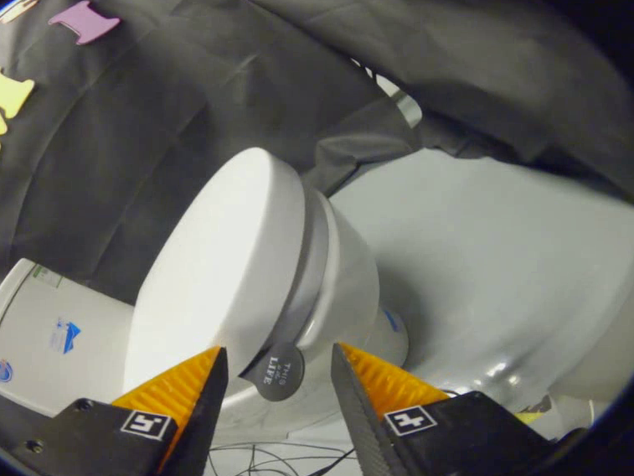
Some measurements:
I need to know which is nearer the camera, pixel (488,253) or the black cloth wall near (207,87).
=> Pixel (488,253).
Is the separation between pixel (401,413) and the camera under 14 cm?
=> Yes.
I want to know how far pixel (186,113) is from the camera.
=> 74.3 cm.
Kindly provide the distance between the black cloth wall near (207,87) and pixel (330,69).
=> 43.1 cm.
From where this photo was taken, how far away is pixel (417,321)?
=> 51.3 cm.
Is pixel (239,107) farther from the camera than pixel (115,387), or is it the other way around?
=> Pixel (239,107).
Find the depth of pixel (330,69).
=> 76.8 cm.
